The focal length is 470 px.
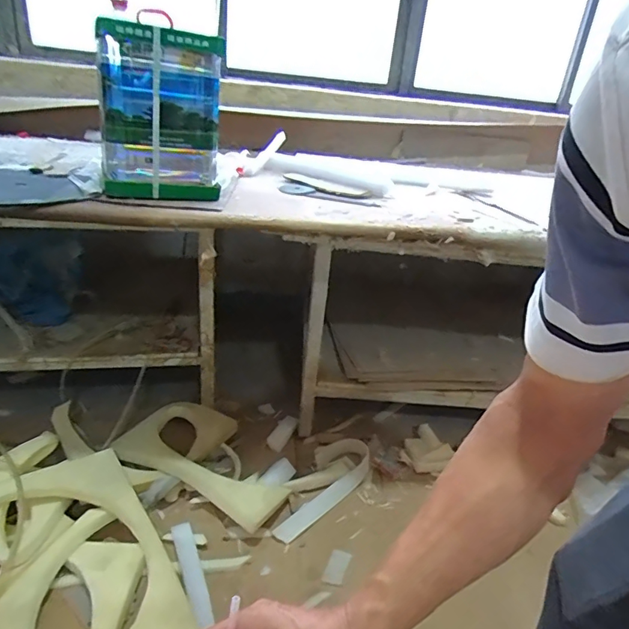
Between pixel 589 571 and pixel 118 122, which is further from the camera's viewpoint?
pixel 118 122

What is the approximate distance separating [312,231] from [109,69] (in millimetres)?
508

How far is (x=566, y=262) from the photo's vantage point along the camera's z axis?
0.287 meters

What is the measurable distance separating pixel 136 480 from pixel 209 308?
548 mm

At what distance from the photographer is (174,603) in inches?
39.45

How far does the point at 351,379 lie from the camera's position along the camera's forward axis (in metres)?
1.465

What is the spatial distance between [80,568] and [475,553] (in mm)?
1026

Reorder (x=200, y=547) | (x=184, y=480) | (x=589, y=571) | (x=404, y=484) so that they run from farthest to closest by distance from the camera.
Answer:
(x=404, y=484) → (x=184, y=480) → (x=200, y=547) → (x=589, y=571)

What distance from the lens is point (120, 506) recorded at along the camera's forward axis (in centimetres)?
118.4

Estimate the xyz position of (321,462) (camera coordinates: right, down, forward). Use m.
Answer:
(0.023, 0.478, 1.505)

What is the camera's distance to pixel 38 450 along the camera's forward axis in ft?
4.028

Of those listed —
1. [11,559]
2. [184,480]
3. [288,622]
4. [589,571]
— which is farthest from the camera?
[184,480]

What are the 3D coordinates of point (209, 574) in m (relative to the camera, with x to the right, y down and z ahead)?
(-0.252, 0.629, 1.120)

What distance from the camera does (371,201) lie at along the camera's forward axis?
4.085ft

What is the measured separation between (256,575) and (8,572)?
55.1 cm

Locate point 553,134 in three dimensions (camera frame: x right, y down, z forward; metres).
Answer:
(1.228, -0.924, 2.430)

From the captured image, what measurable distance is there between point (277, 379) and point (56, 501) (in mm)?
1273

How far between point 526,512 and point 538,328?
0.472 ft

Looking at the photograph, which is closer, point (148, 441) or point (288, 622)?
point (288, 622)

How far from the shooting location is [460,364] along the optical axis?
1727 mm

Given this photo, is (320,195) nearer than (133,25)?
No

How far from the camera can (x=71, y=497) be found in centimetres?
117.0

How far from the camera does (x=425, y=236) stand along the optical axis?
1.048 m
